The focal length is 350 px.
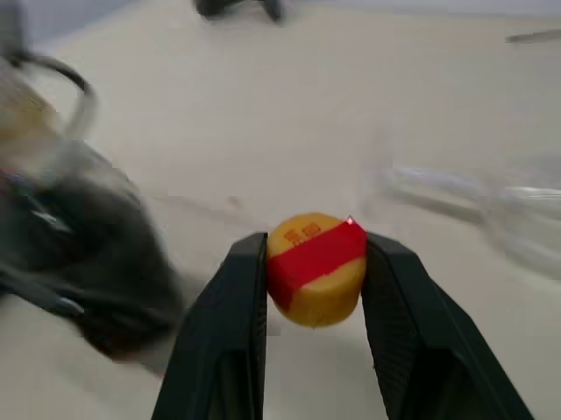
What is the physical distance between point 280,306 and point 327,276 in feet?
0.055

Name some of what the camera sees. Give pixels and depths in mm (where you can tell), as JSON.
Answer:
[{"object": "desk", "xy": [264, 114]}, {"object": "red-and-yellow cap", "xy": [316, 267], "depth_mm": 84}]

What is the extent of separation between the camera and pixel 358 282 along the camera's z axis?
85mm

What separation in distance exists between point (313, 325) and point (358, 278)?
17mm

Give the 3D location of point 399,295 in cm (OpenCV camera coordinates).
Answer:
(2.4, 1.7, 6.7)

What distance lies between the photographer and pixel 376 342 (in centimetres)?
7.9

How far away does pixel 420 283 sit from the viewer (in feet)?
0.228

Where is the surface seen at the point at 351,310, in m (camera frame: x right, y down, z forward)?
(0.019, 0.026, 0.089)

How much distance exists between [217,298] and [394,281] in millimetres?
36

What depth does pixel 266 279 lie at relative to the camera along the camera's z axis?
87mm

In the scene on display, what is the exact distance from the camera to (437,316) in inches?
2.48

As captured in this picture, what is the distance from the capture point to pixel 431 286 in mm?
69

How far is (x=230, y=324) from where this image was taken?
0.062m

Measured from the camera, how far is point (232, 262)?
3.02 inches
